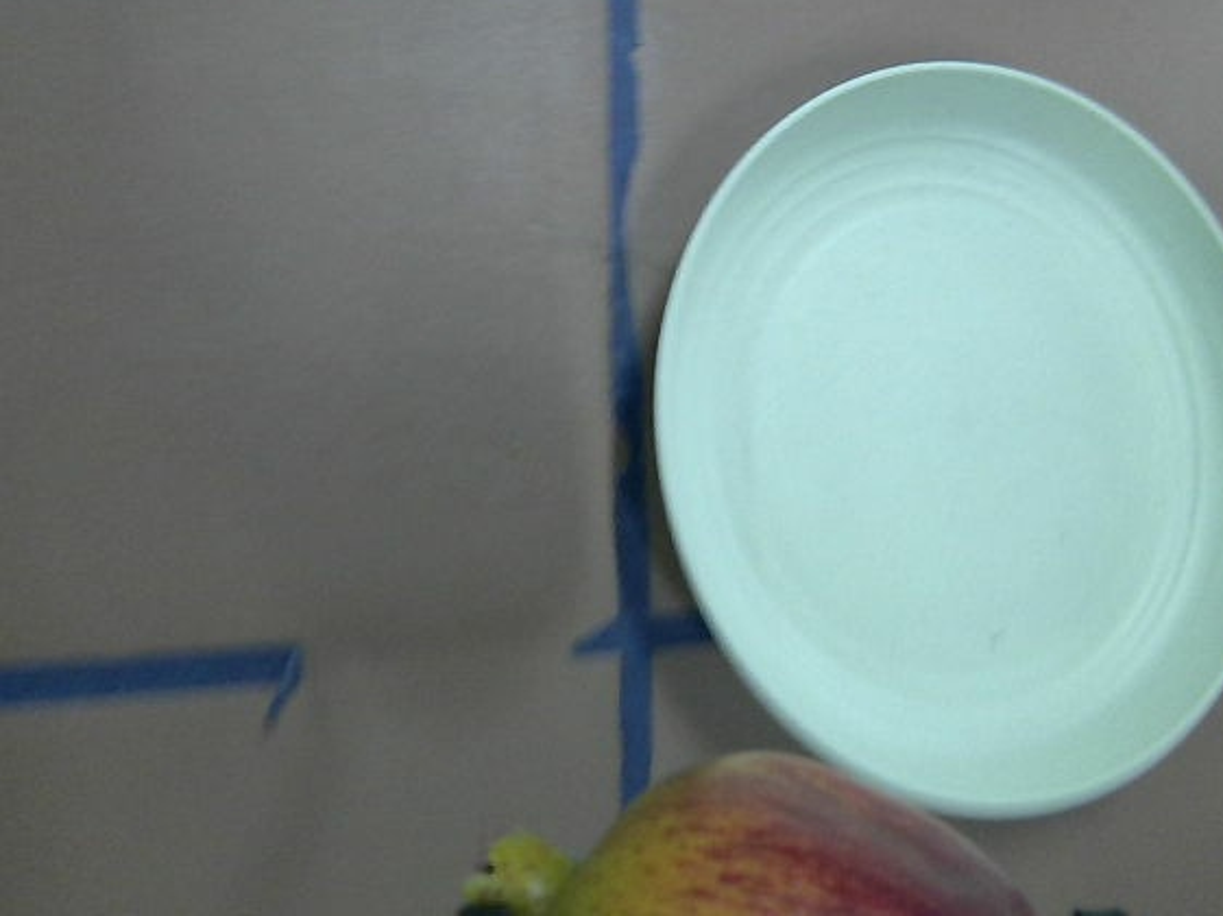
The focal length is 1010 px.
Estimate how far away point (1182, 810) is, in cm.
34.5
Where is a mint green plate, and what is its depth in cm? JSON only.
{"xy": [969, 437], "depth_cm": 33.4}
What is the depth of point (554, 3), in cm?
31.4
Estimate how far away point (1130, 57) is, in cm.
38.8
